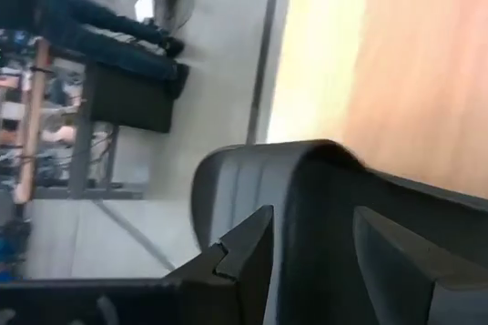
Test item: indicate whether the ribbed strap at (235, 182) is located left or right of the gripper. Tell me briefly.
Looks like left.
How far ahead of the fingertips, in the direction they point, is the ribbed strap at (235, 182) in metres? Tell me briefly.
Roughly 0.054m ahead of the tips.
